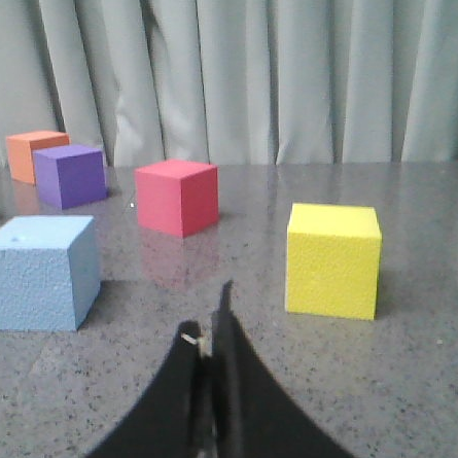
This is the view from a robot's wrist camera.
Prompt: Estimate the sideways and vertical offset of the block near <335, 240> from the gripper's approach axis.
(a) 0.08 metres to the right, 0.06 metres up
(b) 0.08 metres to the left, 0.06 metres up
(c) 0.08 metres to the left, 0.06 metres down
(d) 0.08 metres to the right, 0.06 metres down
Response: d

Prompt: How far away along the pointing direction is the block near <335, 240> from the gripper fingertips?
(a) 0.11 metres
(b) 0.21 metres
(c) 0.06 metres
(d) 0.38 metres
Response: b

